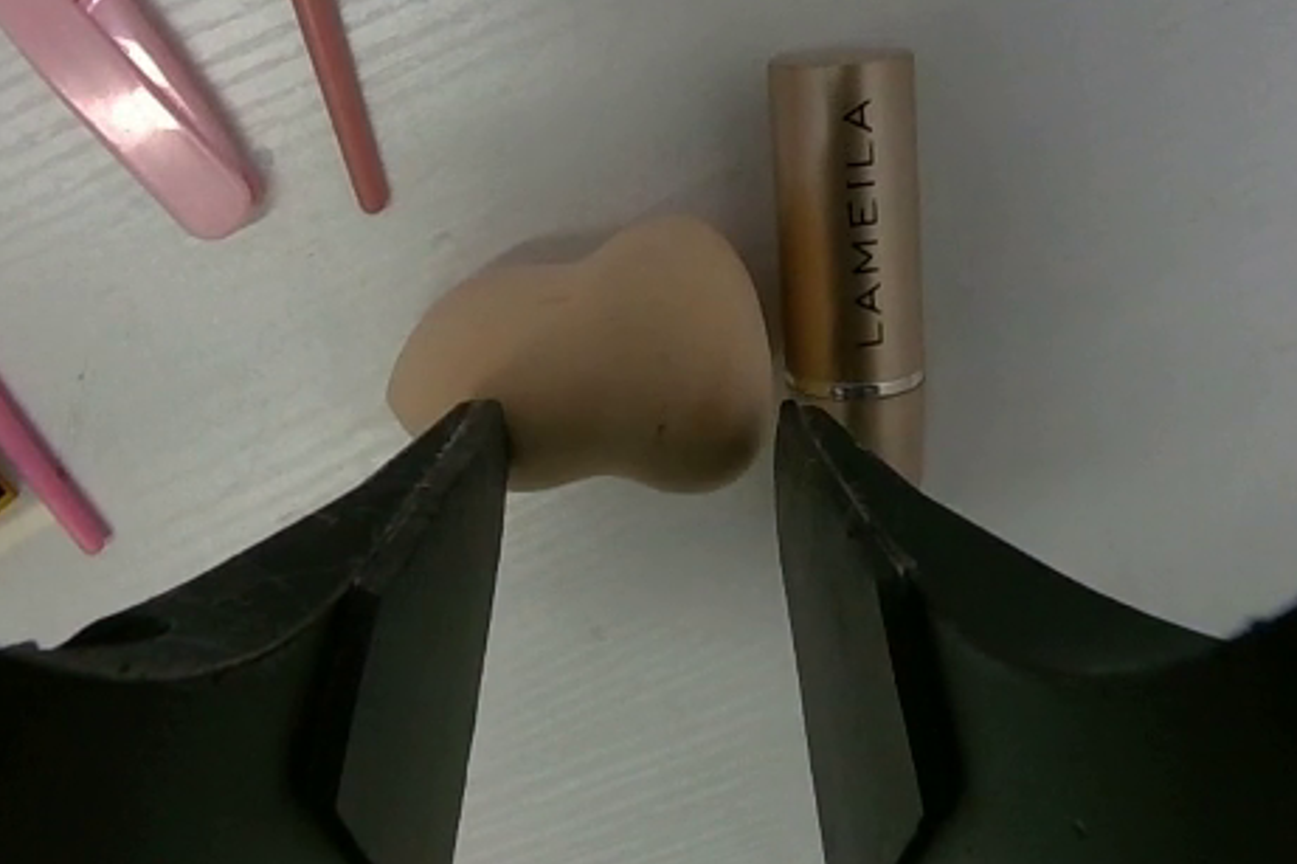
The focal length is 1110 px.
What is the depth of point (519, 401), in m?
0.149
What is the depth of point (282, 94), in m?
0.165
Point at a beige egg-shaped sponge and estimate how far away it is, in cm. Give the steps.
Location: (625, 361)
Edge pixels: (403, 354), (769, 354)
Apparent size = 769 − 403 = 366 px
Real size ≈ 5.1 cm
Distance = focal length × real size / apparent size = 1110 × 5.1 / 366 = 15.5 cm
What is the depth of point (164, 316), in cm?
17.3
